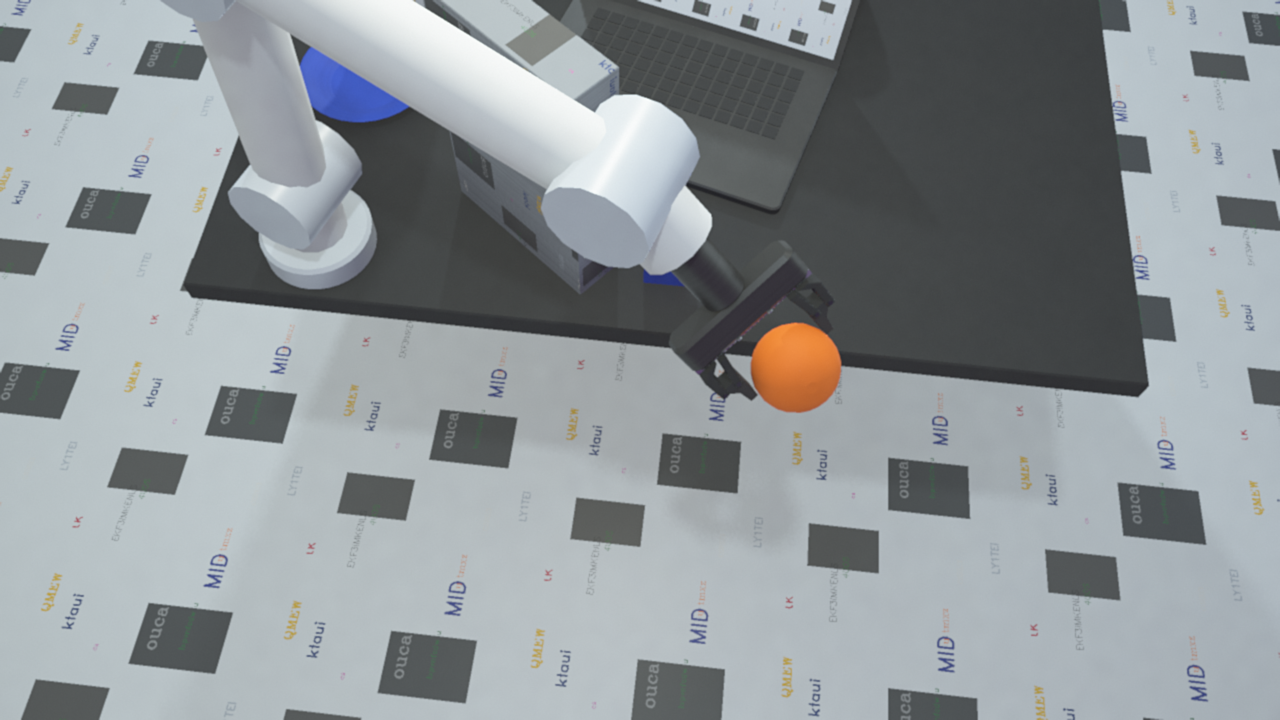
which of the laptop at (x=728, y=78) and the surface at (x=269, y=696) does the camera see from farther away the surface at (x=269, y=696)
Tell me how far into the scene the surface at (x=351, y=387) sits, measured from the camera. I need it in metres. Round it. 1.9 m
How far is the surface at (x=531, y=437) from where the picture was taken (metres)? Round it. 1.9 m
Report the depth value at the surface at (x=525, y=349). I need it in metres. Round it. 1.9 m
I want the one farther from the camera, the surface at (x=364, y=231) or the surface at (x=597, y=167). the surface at (x=364, y=231)
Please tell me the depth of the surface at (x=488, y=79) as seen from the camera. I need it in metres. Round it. 0.8 m
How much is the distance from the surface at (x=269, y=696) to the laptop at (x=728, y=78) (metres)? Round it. 1.1 m
